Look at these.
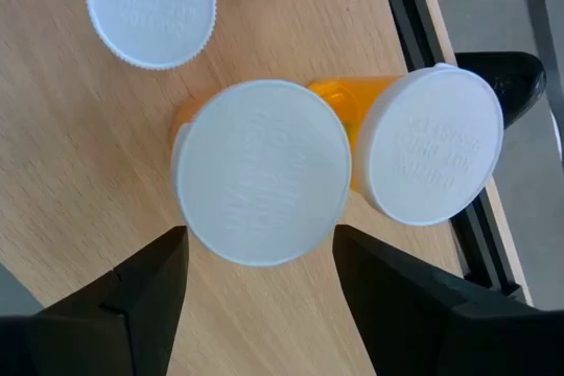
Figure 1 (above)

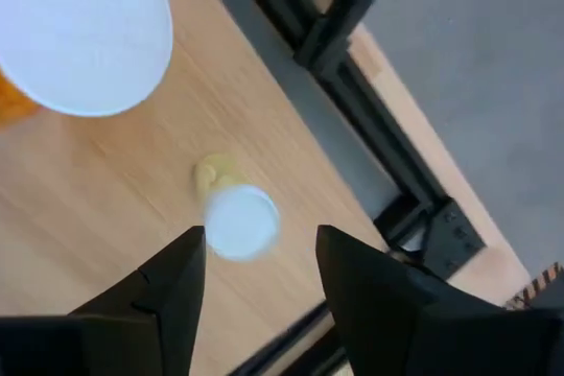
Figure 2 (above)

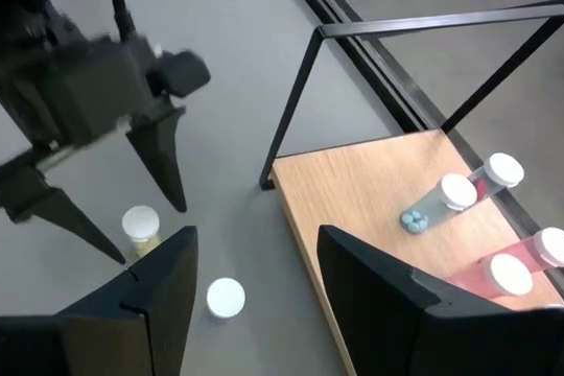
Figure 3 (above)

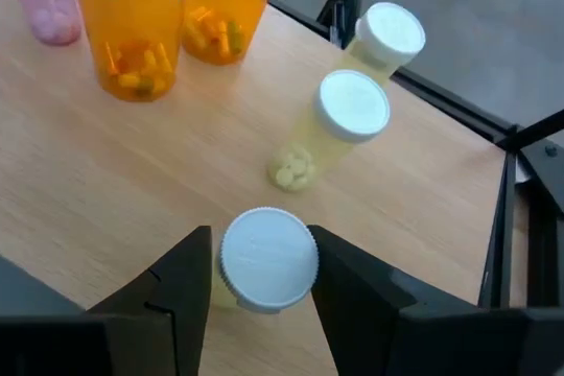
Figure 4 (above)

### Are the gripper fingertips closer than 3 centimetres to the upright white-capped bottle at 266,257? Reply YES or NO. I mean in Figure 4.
YES

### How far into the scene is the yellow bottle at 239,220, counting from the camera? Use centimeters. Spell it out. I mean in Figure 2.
Eleven centimetres

